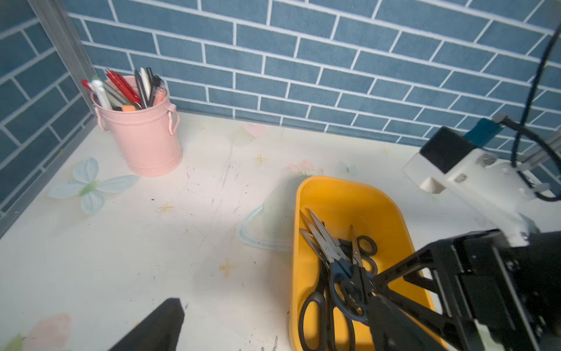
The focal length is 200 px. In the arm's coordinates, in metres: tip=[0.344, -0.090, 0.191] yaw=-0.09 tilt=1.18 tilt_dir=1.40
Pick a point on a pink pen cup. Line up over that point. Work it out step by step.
Pink pen cup: pixel (143, 129)
Going straight down, the gripper lands at: (245, 336)
Error right in the picture ≈ -0.175 m
Error up in the picture ≈ 0.219 m
Picture right, in the arm's axes = (cos(yaw), sin(yaw)) = (cos(-0.09), sin(-0.09)) = (0.996, -0.090)
Picture up, in the arm's axes = (-sin(yaw), cos(yaw)) = (0.090, 0.996)
Move = error right × picture right + error up × picture up = -0.175 × (0.996, -0.090) + 0.219 × (0.090, 0.996) = (-0.155, 0.234) m
Goal = tip + move = (0.344, -0.090) + (-0.155, 0.234) = (0.189, 0.144) m
Length of the move = √((-0.155)² + 0.234²) = 0.281 m
Lined up before moving (within 0.02 m)? 0.281 ≥ 0.02, so no
